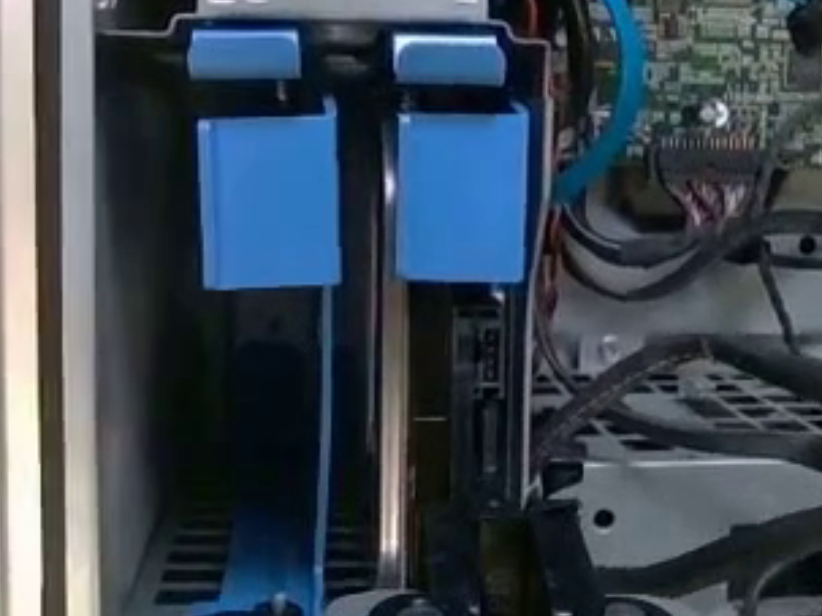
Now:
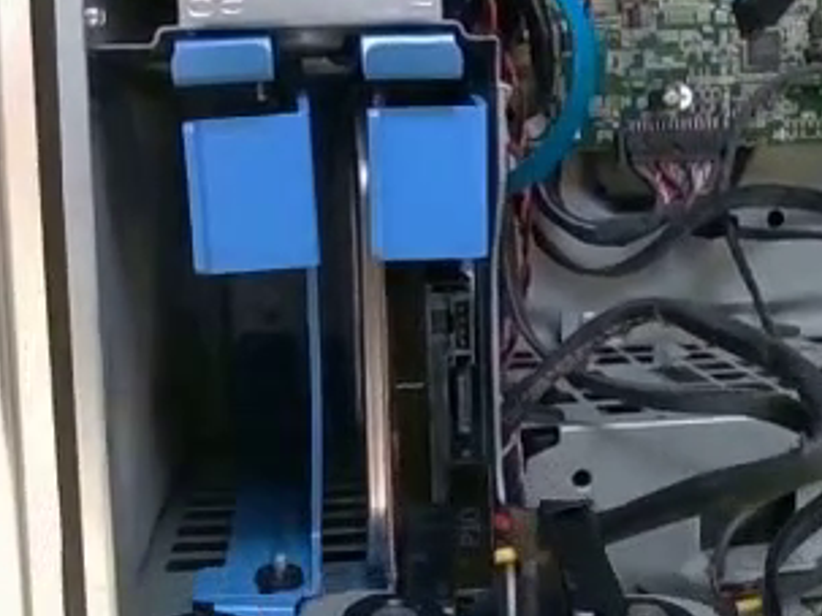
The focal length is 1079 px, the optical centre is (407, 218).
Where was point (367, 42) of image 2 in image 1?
[401, 40]
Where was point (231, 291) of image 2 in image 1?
[235, 300]
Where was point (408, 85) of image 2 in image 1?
[443, 90]
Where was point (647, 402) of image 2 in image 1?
[679, 441]
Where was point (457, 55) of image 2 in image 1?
[499, 59]
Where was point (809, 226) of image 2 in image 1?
out of view
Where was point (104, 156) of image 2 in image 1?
[108, 153]
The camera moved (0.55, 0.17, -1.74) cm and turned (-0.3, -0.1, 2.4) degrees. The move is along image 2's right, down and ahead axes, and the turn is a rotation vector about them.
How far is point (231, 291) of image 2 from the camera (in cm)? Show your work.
In image 1: (235, 300)
Lens distortion: small
Without the rotation = (235, 300) rotated by (0.3, 0.1, -2.4) degrees = (240, 301)
Disparity in y = 301 - 291 = 10 px
Pixels from centre = 301 - 218 = 83 px
Depth = (focal length × move down - pixels from centre × move ahead) / disparity = (1079 × 0.17 - 83 × (-1.74)) / 10 = (183.43 - (-144.42)) / 10 = 327.85 / 10 = 32.8 cm
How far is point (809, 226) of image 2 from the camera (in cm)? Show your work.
In image 1: out of view, so can't triangulate
Estimated depth ≈ 35.0 cm
